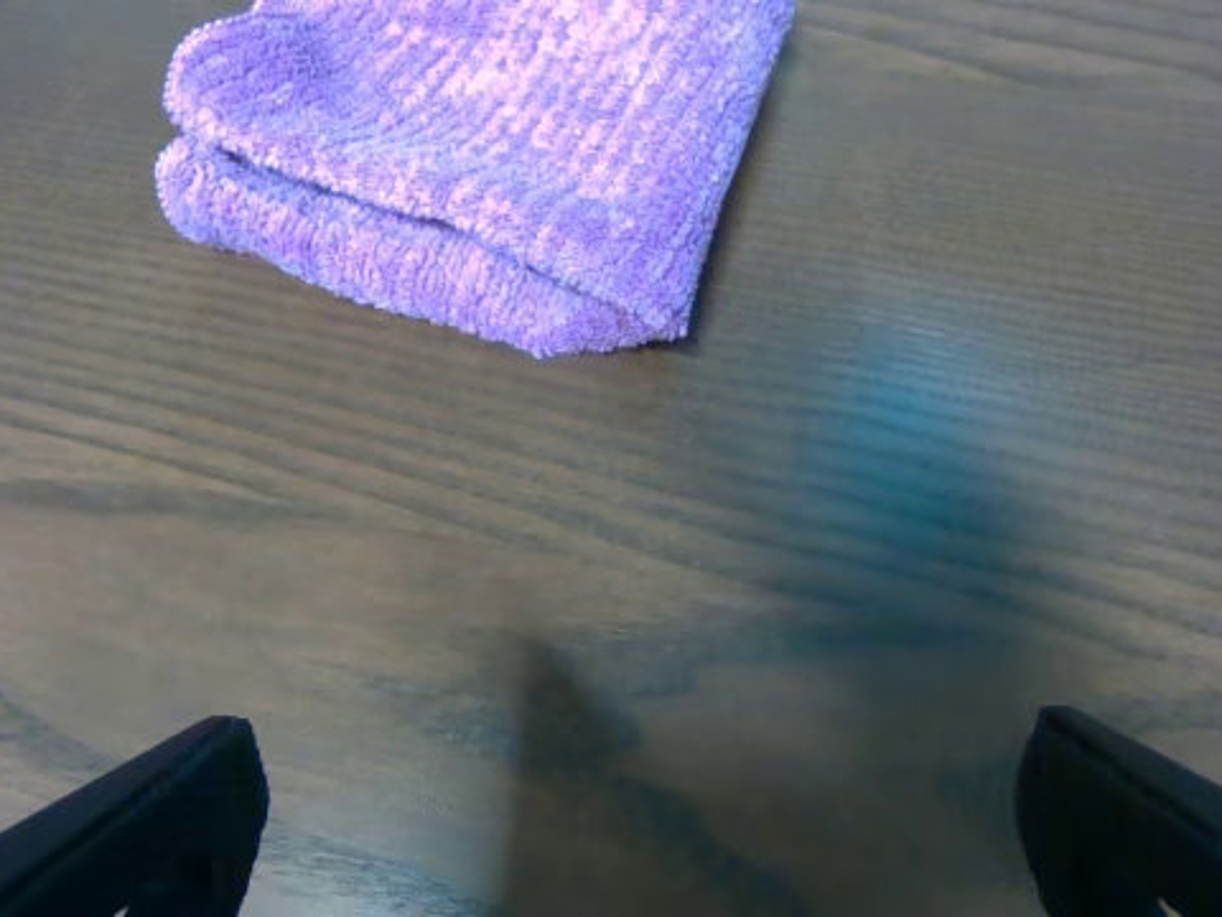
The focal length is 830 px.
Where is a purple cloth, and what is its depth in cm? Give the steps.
Location: (462, 154)
Edges: (159, 178), (729, 178)
Size in pixels = 729 - 159 = 570 px
Real size ≈ 15.1 cm
Distance = focal length * real size / size in pixels = 830 * 15.1 / 570 = 22.0 cm
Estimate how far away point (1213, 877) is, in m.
0.06
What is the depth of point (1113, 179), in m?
0.24
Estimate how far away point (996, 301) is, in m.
0.22
